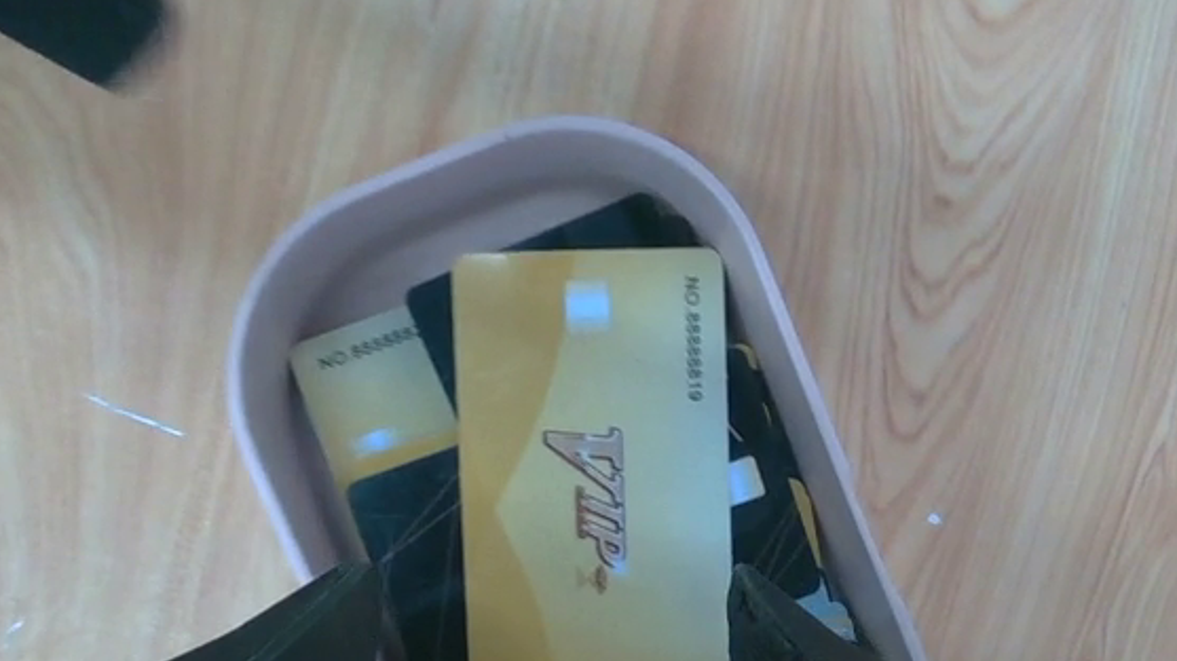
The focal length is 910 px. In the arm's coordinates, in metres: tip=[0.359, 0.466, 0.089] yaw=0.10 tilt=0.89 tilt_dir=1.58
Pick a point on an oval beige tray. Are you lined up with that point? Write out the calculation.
Oval beige tray: at (465, 201)
Going straight down, the gripper lands at: (532, 566)
Gap right in the image: about -0.014 m
Gap up in the image: about 0.075 m
Image right, in the arm's axes = (cos(yaw), sin(yaw)) = (cos(0.10), sin(0.10)) = (0.995, 0.100)
Image up, in the arm's axes = (-sin(yaw), cos(yaw)) = (-0.100, 0.995)
Move = gap right * image right + gap up * image up = -0.014 * (0.995, 0.100) + 0.075 * (-0.100, 0.995) = (-0.021, 0.073) m
Target = tip + move = (0.359, 0.466) + (-0.021, 0.073) = (0.338, 0.539) m
Distance to move = sqrt((-0.021)^2 + 0.073^2) = 0.076 m
Lined up (within 0.02 m)? 0.076 >= 0.02, so no
